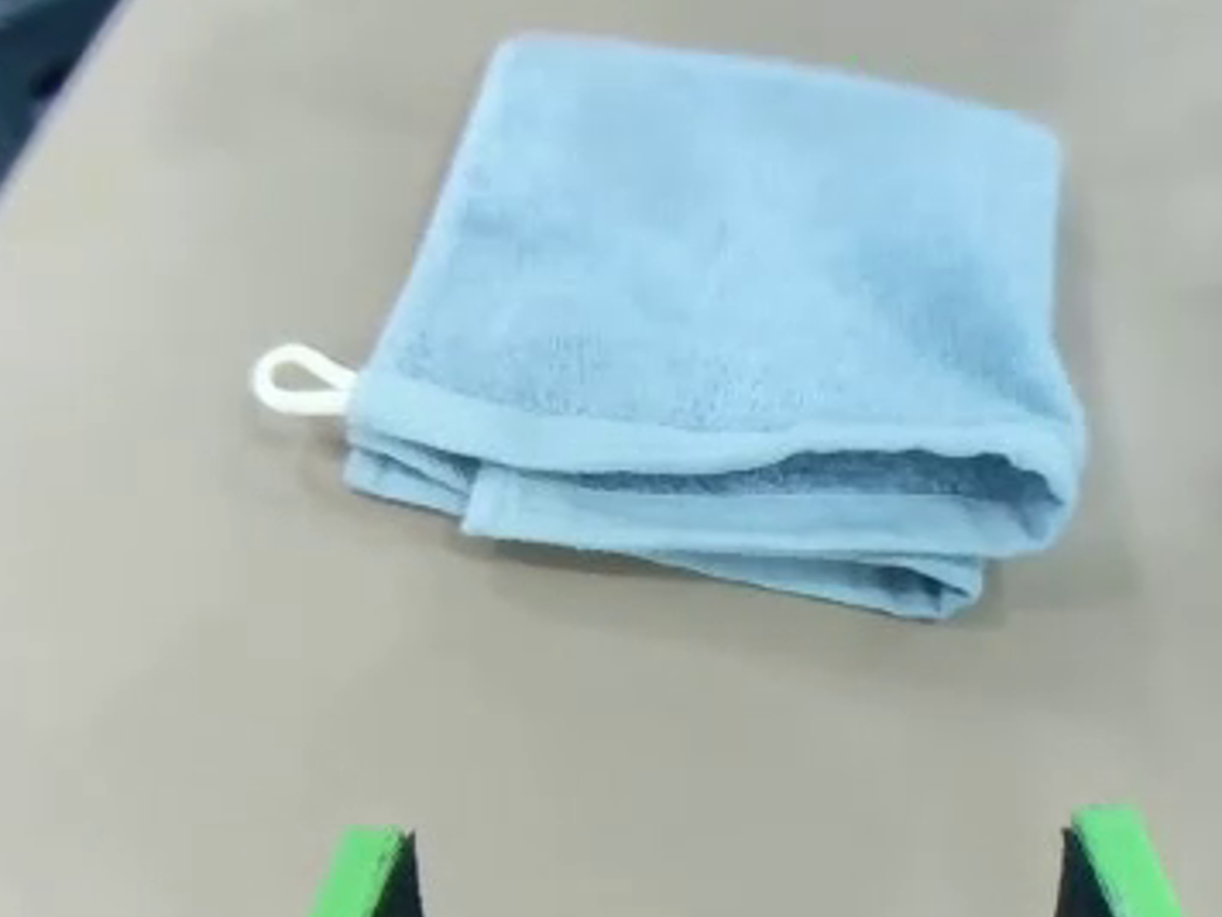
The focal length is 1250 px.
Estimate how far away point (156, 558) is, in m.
0.302
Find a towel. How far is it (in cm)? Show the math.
Pixel: (722, 324)
Opposite edges: (418, 258), (1066, 380)
Size in the image = sqrt((1066 - 418)^2 + (380 - 258)^2) = 659 px
Physical size: about 19.0 cm
Distance = focal length * physical size / size in the image = 1250 * 19.0 / 659 = 36.0 cm
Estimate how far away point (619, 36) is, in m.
0.423
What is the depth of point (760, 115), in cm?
39.4
